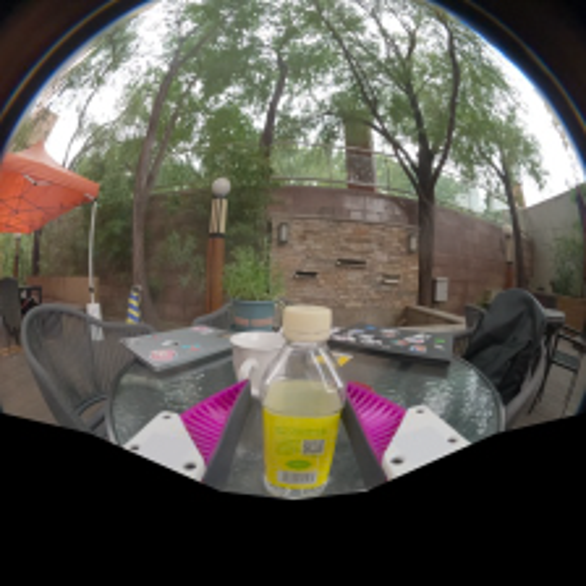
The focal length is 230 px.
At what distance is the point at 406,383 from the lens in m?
0.374

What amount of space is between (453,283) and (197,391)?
431.2cm

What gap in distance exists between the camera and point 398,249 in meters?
3.291

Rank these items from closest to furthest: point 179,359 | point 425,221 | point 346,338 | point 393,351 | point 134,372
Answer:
1. point 134,372
2. point 179,359
3. point 393,351
4. point 346,338
5. point 425,221

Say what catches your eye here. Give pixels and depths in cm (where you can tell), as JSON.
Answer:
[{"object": "dark bag", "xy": [503, 341]}, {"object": "white cup", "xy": [255, 351], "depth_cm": 30.2}, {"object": "brick wall", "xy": [354, 257], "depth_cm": 325.4}, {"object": "red umbrella", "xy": [37, 189]}, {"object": "glass table", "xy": [432, 398]}, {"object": "clear plastic bottle", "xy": [304, 414]}]

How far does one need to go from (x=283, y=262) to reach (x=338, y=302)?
97.5 cm

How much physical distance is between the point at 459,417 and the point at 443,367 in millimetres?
224

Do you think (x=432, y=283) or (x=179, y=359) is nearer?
(x=179, y=359)

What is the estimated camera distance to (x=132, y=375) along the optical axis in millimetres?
314

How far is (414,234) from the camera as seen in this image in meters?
3.283

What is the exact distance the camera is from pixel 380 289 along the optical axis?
3322 millimetres

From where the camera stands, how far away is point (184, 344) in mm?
494

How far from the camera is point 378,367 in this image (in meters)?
0.458

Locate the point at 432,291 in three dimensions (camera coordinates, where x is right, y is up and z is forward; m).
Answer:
(2.350, 0.001, 3.371)

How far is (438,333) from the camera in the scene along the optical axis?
61.0cm

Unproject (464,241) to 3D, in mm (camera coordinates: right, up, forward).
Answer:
(3176, 930, 3307)

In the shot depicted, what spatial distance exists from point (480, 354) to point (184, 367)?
30.76 inches

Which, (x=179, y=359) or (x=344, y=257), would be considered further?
(x=344, y=257)
